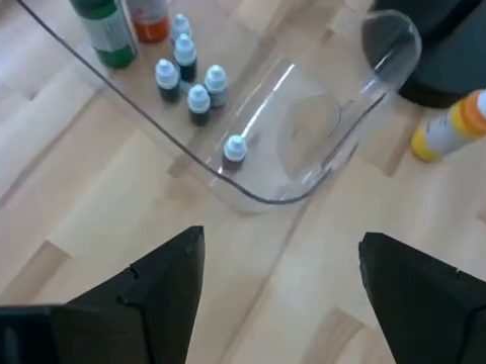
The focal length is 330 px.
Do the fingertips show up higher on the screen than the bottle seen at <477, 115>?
No.
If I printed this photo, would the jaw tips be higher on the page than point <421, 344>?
Yes.
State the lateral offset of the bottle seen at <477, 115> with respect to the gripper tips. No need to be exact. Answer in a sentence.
For the fingers to line up with the bottle seen at <477, 115>, the hand should shift 16 centimeters right.
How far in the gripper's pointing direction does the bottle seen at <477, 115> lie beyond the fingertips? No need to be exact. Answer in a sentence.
Counting only the direction the gripper points, the bottle seen at <477, 115> is ahead of the jaw tips by 15 centimeters.
